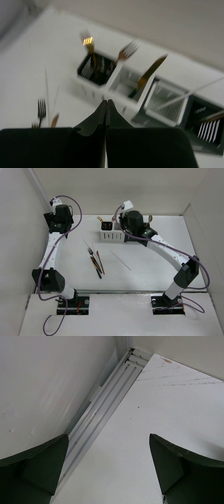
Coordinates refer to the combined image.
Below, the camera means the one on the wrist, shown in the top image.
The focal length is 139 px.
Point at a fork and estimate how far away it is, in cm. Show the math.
Position in the image: (41, 107)
Opposite edges: (41, 98), (41, 121)
Size in pixels = 121 − 98 = 23 px
Physical size ≈ 7.3 cm
Distance from the camera = focal length × physical size ÷ size in pixels = 139 × 7.3 ÷ 23 = 44.1 cm
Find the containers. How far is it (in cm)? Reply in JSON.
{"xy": [128, 86], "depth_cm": 43.1}
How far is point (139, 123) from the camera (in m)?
0.39
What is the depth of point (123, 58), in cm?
34.2
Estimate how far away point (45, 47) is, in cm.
53.0
